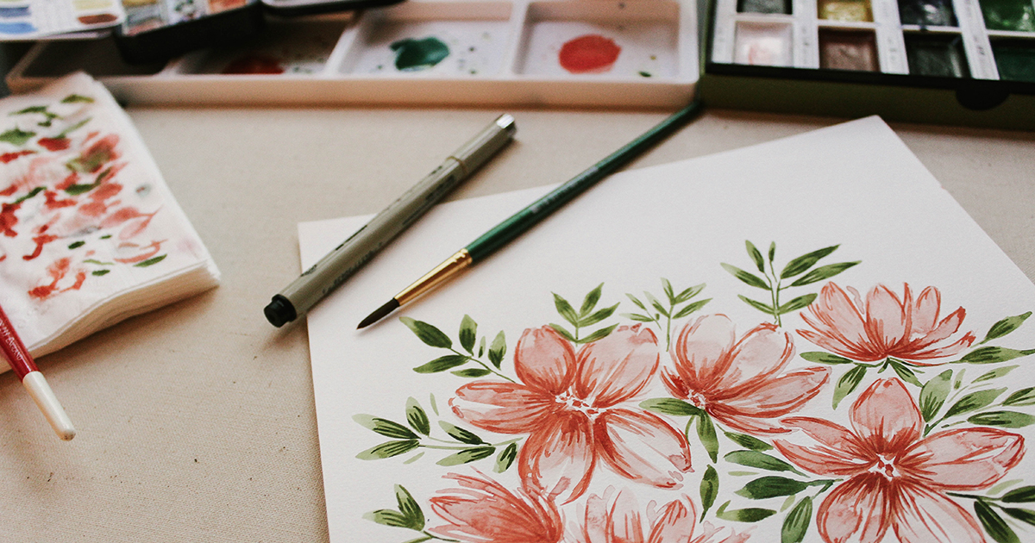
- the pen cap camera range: 39 centimeters
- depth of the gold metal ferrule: 35 centimeters
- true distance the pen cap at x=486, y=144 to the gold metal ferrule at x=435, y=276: 8 centimeters
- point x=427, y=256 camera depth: 36 centimeters
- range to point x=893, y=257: 34 centimeters
